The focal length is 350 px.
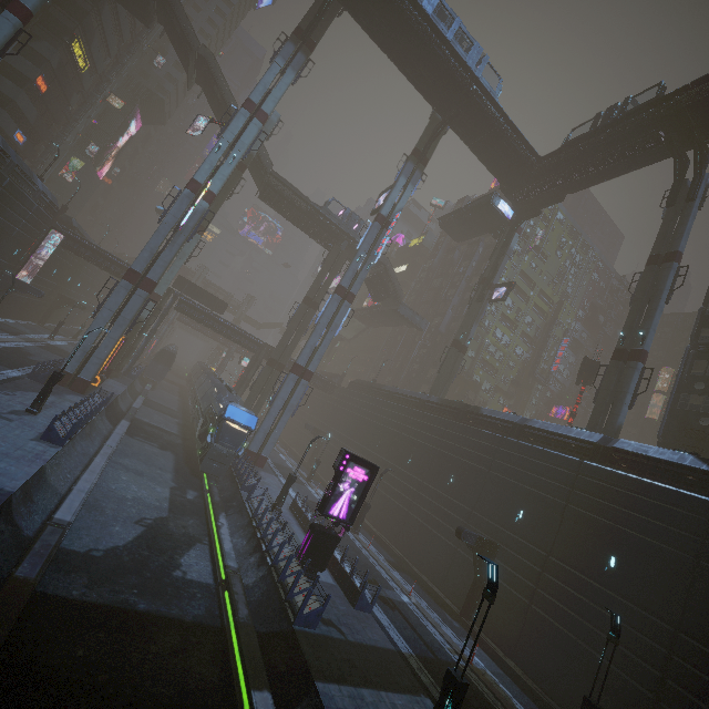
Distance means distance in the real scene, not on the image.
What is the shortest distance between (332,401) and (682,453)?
1614 inches

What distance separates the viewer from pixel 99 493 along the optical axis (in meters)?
17.0

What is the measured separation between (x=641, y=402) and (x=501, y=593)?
7293 cm

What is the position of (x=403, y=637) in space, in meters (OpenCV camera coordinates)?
(2.23, 12.79, 16.02)

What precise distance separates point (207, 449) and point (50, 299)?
136ft

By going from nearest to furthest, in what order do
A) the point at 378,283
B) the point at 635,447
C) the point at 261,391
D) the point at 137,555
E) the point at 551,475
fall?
the point at 137,555, the point at 635,447, the point at 551,475, the point at 261,391, the point at 378,283

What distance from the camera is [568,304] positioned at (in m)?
66.9

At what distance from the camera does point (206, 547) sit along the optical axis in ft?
56.3

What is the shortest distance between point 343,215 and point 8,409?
40.7 m

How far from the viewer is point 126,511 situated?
658 inches

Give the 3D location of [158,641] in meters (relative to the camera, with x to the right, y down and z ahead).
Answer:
(-5.89, 8.66, 10.68)

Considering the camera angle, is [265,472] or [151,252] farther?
[265,472]

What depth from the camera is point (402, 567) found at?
84.7ft

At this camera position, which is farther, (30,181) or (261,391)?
(261,391)

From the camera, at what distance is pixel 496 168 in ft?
136

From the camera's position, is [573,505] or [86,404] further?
[86,404]

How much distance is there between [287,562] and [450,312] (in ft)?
169

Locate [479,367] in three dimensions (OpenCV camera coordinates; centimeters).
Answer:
(2140, 219, 6088)

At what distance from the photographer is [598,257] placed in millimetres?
72812

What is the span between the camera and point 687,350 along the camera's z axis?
1124 inches

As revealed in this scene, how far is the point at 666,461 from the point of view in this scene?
744 inches

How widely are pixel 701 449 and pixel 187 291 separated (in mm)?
57232

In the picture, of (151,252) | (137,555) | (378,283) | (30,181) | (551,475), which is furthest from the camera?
(378,283)
